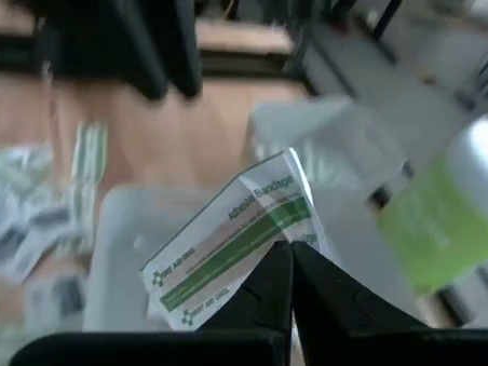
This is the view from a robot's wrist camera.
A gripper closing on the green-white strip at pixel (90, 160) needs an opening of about 1.4 inches.
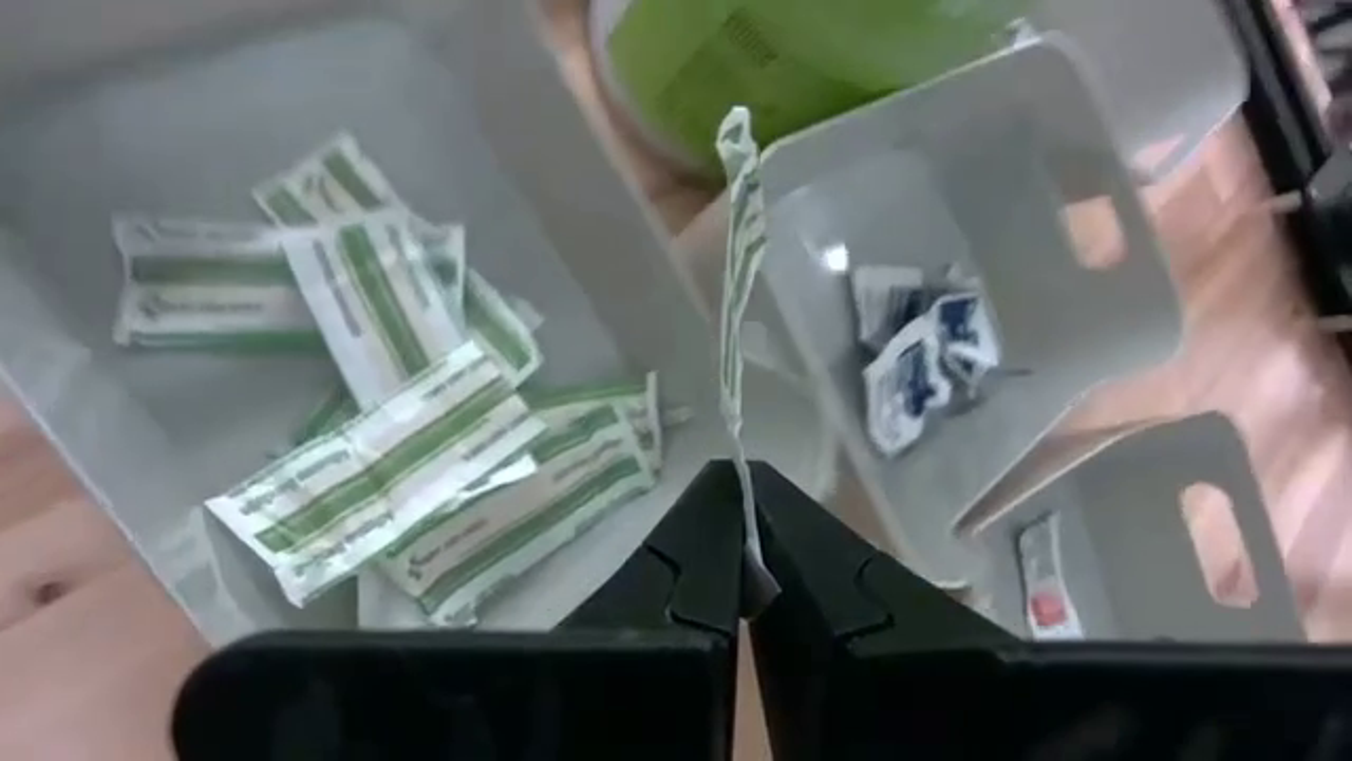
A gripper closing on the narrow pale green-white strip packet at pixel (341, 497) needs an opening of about 1.3 inches.
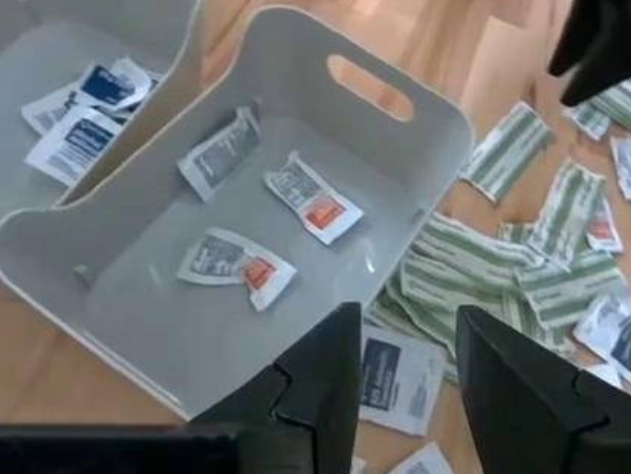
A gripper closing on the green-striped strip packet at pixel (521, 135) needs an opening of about 1.4 inches.
